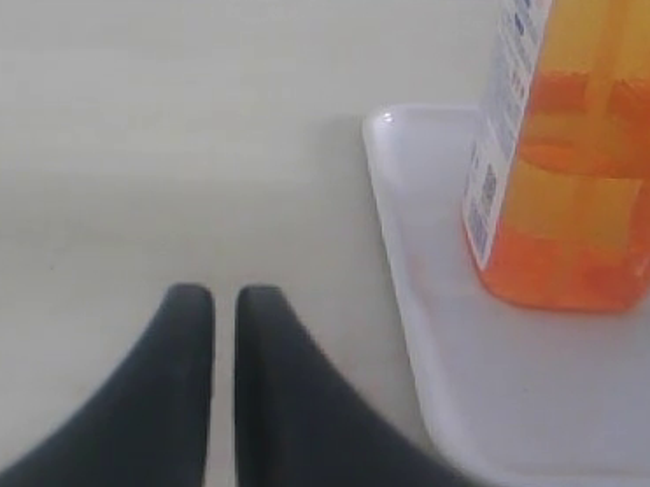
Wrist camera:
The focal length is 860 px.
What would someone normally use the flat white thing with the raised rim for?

It is normally used for holding or carrying things.

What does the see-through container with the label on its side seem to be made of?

Clear plastic

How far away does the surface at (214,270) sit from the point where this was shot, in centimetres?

Approximately 40.2 centimetres

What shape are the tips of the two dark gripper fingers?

Narrow with rounded ends

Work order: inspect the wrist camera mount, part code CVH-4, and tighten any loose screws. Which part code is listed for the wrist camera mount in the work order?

CVH-4

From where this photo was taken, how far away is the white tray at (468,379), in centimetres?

Approximately 36.8 centimetres

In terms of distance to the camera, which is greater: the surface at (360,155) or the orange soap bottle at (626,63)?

The surface at (360,155)

